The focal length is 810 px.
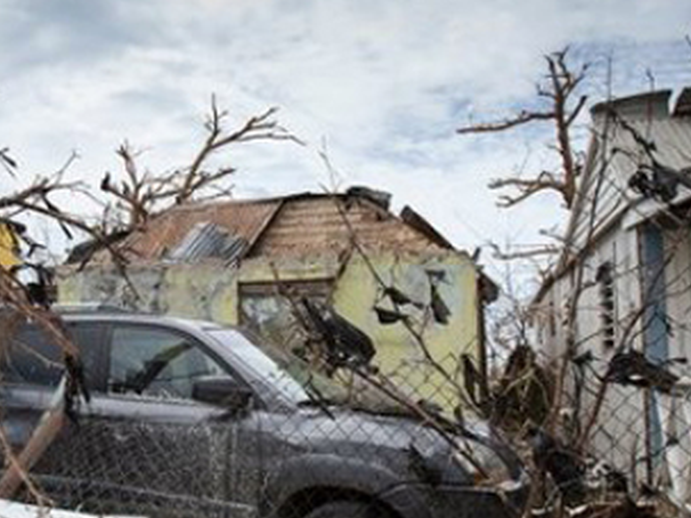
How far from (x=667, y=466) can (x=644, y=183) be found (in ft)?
15.2

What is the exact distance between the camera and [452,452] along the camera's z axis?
4.39 meters

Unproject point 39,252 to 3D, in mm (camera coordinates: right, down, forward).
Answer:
(-1294, -28, 3301)

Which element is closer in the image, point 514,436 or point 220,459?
point 514,436

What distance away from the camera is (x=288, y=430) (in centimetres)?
489

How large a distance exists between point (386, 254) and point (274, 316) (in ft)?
6.20

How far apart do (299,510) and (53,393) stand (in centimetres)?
201

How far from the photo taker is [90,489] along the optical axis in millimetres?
5218

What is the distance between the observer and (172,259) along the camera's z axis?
45.9 ft

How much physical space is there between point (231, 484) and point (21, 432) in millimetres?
1640

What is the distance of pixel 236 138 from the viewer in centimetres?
1681

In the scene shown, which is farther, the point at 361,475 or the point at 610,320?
the point at 610,320

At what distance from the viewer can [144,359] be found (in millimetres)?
5520

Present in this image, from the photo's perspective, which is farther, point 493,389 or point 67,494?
point 67,494

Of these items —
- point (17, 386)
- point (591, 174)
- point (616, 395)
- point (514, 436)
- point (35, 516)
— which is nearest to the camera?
point (35, 516)

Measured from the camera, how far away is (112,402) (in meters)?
5.35

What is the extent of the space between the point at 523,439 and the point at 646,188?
108cm

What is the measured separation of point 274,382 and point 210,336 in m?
0.56

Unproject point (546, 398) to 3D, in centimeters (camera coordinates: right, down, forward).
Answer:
(89, 63, 382)

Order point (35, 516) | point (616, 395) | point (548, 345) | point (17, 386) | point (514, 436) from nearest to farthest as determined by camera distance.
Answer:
1. point (35, 516)
2. point (514, 436)
3. point (17, 386)
4. point (616, 395)
5. point (548, 345)

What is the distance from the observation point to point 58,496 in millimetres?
5232

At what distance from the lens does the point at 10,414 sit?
218 inches

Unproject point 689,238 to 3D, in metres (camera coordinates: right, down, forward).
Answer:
(3.11, -0.19, 7.93)
